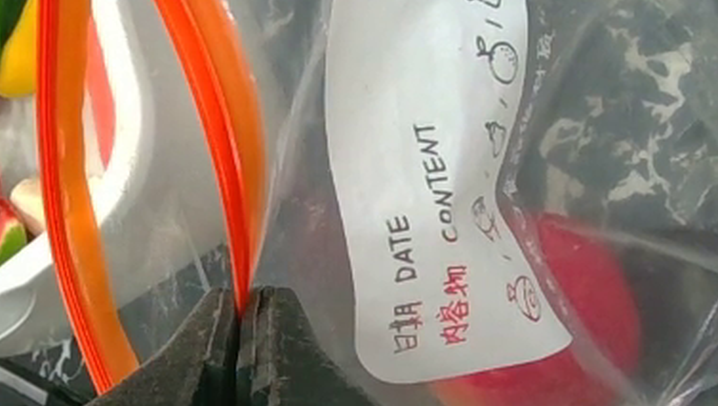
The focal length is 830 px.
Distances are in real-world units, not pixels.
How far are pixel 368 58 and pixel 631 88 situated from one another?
0.183 metres

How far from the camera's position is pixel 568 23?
33.5 centimetres

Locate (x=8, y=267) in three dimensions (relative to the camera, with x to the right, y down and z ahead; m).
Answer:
(-0.156, 0.029, 0.354)

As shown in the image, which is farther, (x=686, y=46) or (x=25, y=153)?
(x=25, y=153)

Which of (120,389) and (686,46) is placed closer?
(120,389)

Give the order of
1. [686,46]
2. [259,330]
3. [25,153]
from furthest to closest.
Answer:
[25,153], [686,46], [259,330]

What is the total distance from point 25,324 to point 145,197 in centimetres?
14.6

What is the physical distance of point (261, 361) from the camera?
10.5 centimetres

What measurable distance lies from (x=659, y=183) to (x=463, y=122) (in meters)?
0.161

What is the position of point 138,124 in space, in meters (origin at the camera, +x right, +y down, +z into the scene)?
(-0.085, -0.030, 0.311)

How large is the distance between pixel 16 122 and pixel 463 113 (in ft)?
1.586

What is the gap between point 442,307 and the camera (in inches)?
7.46

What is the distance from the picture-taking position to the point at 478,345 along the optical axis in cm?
19.5

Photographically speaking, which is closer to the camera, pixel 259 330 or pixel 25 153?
pixel 259 330

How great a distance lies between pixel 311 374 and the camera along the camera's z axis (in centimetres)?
10.1

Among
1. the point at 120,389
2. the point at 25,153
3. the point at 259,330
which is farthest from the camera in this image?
the point at 25,153

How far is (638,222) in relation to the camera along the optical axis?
33.0cm

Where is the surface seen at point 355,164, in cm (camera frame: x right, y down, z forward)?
(-0.1, -0.8, 17.7)

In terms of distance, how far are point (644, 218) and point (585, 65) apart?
0.064 m

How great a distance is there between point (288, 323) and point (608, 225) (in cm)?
23.6

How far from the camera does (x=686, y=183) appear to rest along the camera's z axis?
32.6cm

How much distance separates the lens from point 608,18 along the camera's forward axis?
1.087ft

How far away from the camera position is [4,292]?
1.170 feet
